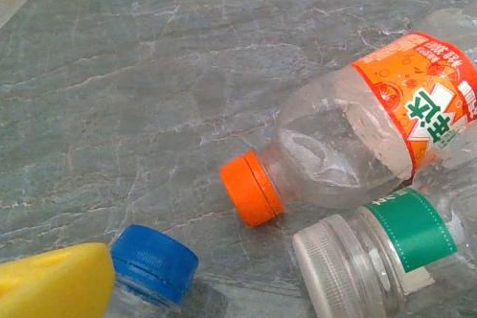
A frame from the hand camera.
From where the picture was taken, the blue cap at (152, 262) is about 0.13 m away.
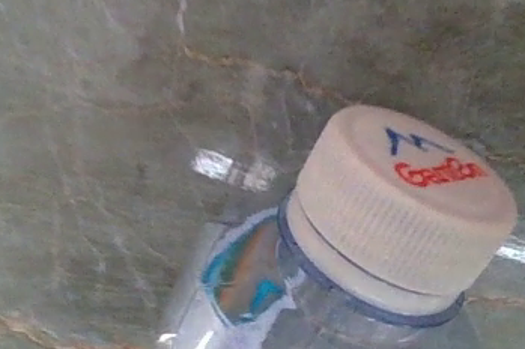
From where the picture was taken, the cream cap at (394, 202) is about 0.08 m away.
